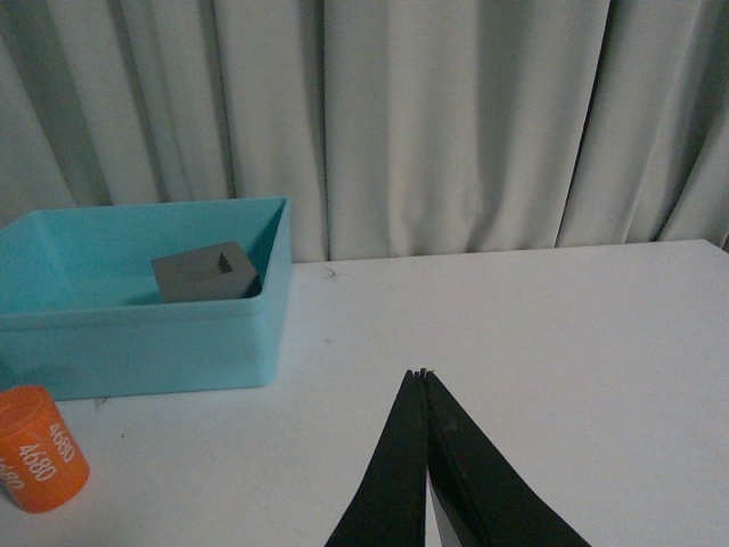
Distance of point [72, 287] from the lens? 58.3 cm
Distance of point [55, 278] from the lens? 56.8 cm
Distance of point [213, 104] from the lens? 51.3 cm
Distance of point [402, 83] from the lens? 50.5 cm
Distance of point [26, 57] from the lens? 48.8 cm
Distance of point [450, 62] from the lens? 51.3 cm
